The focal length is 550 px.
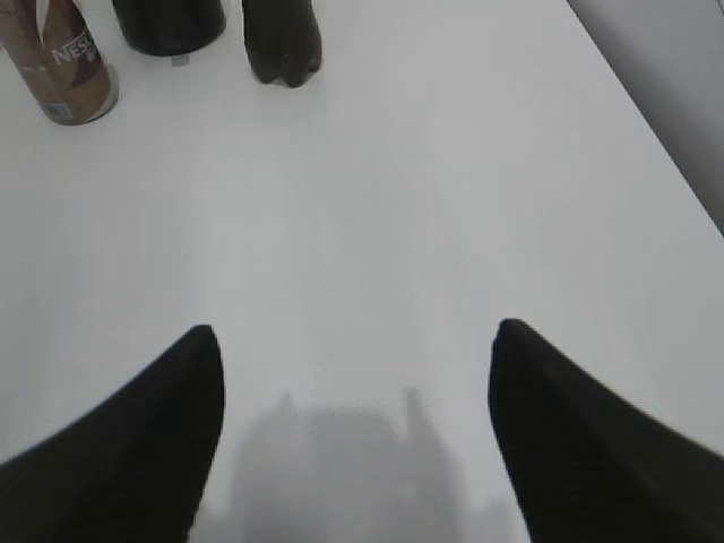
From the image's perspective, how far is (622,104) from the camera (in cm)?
40.9

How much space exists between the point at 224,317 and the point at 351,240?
0.292ft

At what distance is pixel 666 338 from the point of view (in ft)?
0.978

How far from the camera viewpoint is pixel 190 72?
0.453m

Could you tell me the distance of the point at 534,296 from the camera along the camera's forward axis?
317mm

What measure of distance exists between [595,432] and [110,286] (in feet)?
1.033

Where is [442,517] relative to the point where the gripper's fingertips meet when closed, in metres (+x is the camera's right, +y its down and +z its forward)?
(0.036, 0.095, 0.131)

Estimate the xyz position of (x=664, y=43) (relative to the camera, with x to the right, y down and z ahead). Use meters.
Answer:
(0.248, -0.171, 0.462)

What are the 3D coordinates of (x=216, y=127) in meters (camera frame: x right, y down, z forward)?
(-0.110, -0.092, 0.412)

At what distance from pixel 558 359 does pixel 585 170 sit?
0.304m

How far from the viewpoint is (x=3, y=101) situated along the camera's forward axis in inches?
17.53

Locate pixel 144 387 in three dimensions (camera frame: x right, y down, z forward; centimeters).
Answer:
(-3.6, 2.2, 9.1)

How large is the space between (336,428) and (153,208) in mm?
193

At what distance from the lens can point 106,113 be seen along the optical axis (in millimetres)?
427

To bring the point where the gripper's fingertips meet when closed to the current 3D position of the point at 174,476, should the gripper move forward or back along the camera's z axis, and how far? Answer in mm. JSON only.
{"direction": "back", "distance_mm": 28}

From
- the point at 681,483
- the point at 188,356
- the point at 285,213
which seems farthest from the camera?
the point at 285,213

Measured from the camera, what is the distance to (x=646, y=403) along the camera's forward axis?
0.278 metres

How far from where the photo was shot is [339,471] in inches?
10.47

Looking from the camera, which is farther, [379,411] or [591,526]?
[379,411]

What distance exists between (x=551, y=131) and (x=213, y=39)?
28.9cm

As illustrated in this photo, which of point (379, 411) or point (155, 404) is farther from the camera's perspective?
point (379, 411)

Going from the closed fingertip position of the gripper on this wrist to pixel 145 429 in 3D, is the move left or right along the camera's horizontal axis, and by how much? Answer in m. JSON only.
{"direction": "left", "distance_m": 0.031}

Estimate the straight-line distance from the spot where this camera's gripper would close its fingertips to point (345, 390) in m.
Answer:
0.174

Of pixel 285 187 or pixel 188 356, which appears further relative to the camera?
pixel 285 187

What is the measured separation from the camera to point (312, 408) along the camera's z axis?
0.932ft

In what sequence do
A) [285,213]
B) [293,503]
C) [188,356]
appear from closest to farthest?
[188,356]
[293,503]
[285,213]

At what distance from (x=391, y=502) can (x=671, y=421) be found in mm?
141
